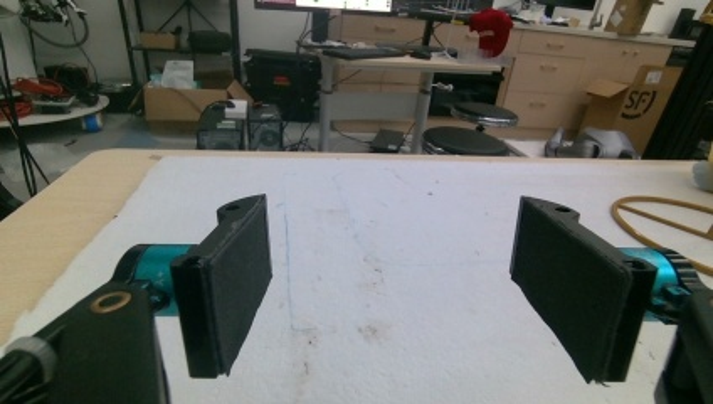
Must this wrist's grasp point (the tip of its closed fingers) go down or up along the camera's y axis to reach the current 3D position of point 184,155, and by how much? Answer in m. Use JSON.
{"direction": "up", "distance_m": 0.060}

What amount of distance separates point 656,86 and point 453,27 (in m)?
1.67

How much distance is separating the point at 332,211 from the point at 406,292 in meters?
0.11

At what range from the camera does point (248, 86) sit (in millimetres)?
2713

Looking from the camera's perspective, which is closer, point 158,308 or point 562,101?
point 158,308

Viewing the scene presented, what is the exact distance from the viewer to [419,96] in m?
2.04

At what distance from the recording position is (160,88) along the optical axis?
2.19 m

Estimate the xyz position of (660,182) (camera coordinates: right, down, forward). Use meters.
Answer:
(0.385, -0.024, 0.460)

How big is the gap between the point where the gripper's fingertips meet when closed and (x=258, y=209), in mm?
41

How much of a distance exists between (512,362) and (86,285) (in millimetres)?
249

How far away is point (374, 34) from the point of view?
7.975ft

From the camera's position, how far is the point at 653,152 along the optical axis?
1274mm

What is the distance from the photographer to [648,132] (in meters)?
2.66

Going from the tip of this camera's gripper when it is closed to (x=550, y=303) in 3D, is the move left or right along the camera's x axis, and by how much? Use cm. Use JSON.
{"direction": "right", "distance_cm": 3.6}

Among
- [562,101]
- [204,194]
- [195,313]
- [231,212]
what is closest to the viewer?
[195,313]

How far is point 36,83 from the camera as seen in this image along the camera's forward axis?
6.814 feet

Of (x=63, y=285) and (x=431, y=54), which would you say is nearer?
(x=63, y=285)

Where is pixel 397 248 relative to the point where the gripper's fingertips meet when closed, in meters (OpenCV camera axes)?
(0.021, 0.028, 0.164)

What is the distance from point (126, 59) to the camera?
2.66 metres

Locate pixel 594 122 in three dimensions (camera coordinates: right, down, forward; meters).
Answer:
(1.830, -0.615, 2.793)

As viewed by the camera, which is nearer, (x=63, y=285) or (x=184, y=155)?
(x=63, y=285)

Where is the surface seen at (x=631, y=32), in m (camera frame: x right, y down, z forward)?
(2.090, -1.286, 2.756)

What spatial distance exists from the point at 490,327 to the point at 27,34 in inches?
120.14

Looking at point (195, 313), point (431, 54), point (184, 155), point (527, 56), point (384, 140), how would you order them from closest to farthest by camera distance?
point (195, 313), point (184, 155), point (431, 54), point (384, 140), point (527, 56)

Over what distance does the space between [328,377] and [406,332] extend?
0.169 ft

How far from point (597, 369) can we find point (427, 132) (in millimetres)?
1381

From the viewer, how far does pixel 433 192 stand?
1.224ft
